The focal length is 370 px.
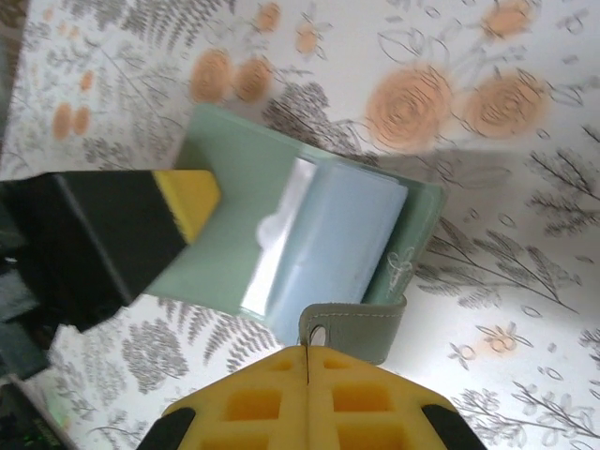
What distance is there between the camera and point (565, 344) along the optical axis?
0.447 feet

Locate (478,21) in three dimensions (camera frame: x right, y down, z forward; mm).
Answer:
(78, -91, 161)

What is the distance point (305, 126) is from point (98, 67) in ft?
0.82

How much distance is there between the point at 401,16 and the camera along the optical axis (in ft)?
0.59

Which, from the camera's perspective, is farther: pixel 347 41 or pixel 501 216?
pixel 347 41

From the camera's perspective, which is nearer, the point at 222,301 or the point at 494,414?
the point at 494,414

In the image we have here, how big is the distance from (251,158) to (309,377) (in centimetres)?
13.7

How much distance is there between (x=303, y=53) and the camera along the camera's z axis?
212 millimetres

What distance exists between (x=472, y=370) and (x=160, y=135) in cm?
25.6

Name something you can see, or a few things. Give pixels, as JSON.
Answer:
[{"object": "strap", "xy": [355, 330]}]

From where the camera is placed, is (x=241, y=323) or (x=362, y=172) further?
(x=241, y=323)

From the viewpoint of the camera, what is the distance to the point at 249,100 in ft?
0.76

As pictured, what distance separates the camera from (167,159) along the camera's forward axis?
0.898 ft

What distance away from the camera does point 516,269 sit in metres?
0.15

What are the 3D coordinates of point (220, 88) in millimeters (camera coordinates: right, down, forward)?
(-56, -92, 248)

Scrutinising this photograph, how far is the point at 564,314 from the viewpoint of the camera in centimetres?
13.7

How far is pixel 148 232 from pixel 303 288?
0.243 feet

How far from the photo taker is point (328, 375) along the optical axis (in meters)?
0.07
